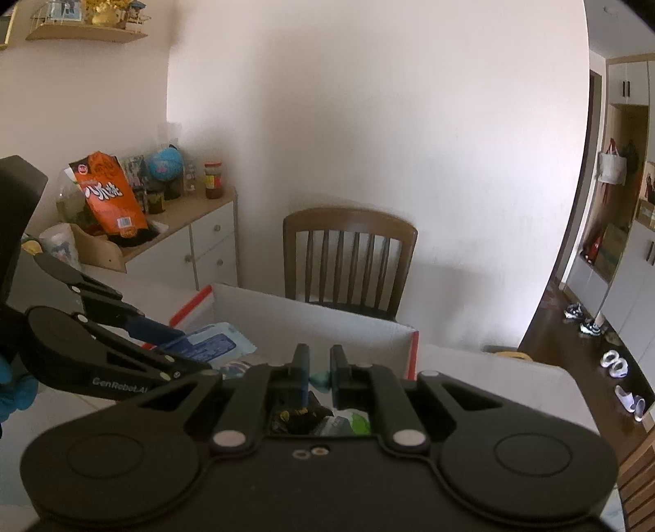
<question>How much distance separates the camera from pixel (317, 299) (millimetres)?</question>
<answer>approximately 1164 millimetres</answer>
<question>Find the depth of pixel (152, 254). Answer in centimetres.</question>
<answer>approximately 71.6 centimetres</answer>
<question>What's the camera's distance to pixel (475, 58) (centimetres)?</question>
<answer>approximately 70.2 centimetres</answer>
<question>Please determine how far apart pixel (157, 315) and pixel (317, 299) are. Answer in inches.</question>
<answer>approximately 28.7 inches</answer>
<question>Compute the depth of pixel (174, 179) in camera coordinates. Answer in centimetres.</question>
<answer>approximately 106.8 centimetres</answer>
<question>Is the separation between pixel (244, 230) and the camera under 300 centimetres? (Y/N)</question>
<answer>Y</answer>
